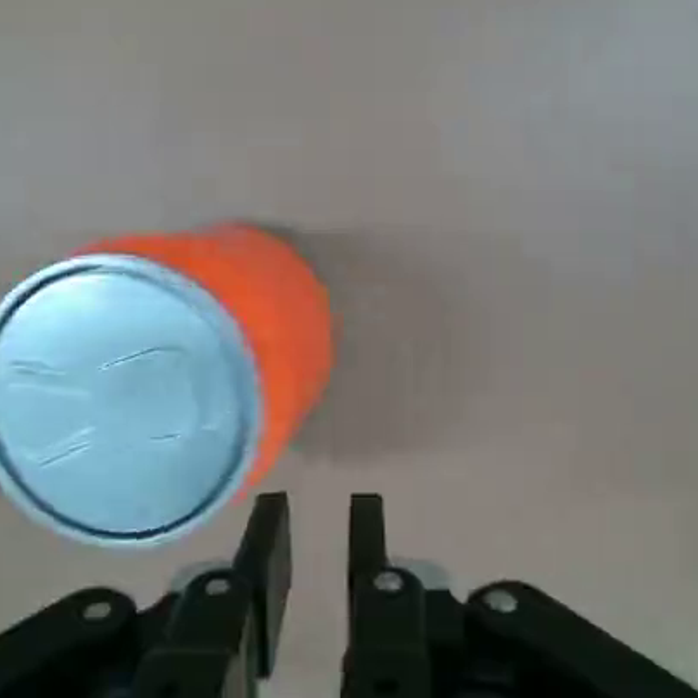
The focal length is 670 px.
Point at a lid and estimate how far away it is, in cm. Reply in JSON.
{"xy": [113, 387], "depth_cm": 35.5}
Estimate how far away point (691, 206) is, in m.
0.505
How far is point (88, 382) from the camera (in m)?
0.357
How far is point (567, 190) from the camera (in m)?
0.514
